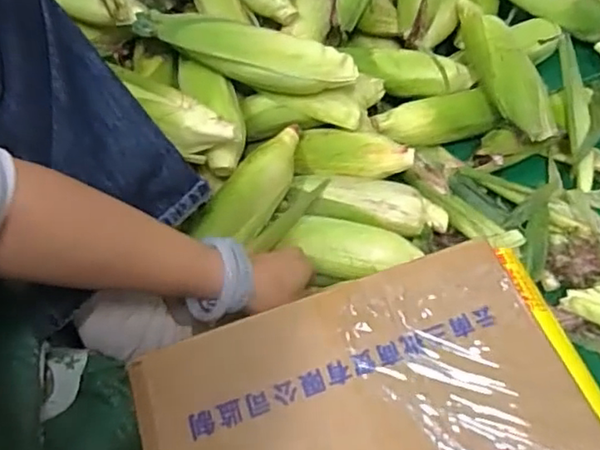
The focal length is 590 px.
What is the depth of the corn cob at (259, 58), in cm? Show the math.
Opposite edges: (133, 27), (355, 83)
Physical size ≈ 27.3 cm
Size in the image = √((355 − 133)² + (83 − 27)²) = 229 px
Depth = focal length × physical size / size in the image = 590 × 27.3 / 229 = 70.3 cm
